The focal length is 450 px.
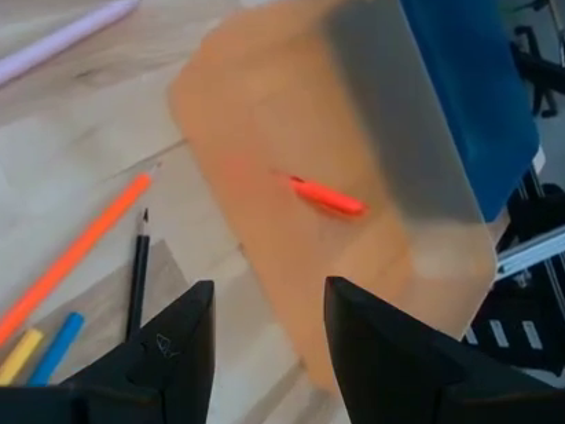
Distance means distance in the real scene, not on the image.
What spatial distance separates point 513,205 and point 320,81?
36.1 centimetres

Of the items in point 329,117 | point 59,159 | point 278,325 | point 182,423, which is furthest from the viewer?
point 329,117

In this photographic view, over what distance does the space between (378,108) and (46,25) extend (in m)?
0.271

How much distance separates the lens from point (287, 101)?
338 mm

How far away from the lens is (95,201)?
0.723ft

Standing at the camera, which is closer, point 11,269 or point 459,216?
point 11,269

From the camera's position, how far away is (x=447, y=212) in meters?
0.426

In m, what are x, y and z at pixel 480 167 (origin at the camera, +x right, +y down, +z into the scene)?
(0.215, -0.049, 0.519)

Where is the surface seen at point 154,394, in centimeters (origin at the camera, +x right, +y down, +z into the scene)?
(-1.6, 2.3, 5.4)

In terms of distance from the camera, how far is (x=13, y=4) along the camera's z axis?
0.205 metres

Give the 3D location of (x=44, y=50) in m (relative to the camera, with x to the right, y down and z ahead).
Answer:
(-0.119, -0.081, 0.209)

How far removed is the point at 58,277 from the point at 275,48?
0.749 ft

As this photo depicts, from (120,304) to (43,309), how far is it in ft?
0.127

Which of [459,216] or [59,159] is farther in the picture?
[459,216]

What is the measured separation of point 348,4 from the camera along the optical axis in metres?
0.346

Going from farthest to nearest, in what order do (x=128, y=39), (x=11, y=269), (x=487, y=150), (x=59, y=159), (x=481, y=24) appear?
(x=487, y=150) > (x=481, y=24) > (x=128, y=39) > (x=59, y=159) > (x=11, y=269)

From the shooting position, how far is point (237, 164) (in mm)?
293

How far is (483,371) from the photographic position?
0.065m

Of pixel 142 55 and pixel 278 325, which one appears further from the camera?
pixel 278 325

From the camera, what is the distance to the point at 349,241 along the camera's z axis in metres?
0.364

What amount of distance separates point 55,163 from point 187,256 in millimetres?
89

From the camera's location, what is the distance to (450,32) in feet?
1.692

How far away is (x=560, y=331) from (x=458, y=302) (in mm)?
289
